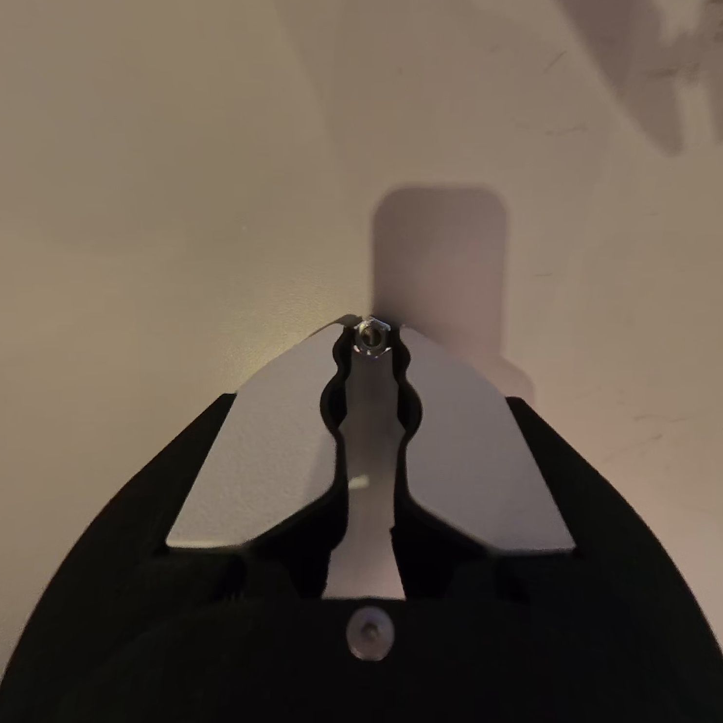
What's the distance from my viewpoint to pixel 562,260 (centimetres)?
Approximately 14.3 centimetres
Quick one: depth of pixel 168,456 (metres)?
Approximately 0.078 metres
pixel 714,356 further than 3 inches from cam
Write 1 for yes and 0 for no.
1
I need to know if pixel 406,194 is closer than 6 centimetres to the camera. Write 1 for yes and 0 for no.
0
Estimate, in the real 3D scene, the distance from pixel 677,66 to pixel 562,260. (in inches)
Approximately 3.0 inches
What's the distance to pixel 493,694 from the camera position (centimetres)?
Approximately 4.3 centimetres
